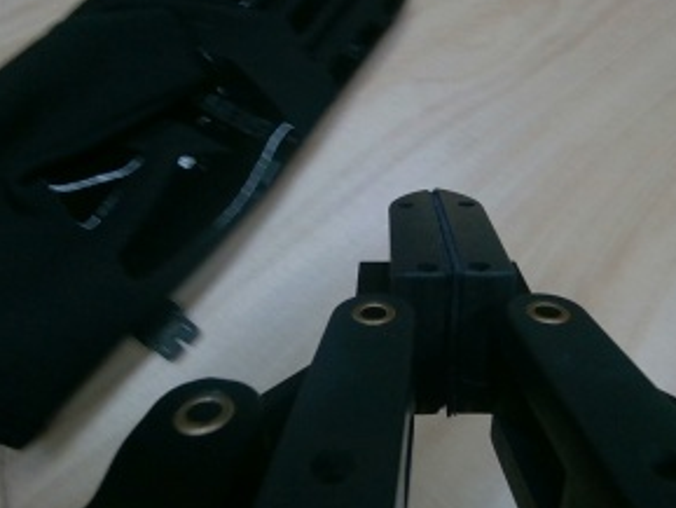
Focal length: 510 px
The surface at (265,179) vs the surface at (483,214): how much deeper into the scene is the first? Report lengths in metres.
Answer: Approximately 0.059 m
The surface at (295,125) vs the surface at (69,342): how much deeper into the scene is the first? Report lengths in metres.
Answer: Approximately 0.027 m
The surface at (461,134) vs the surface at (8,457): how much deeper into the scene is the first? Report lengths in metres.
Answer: Approximately 0.038 m
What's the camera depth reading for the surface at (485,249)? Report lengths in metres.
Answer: Approximately 0.089 m
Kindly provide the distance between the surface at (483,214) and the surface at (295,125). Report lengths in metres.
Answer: Approximately 0.084 m
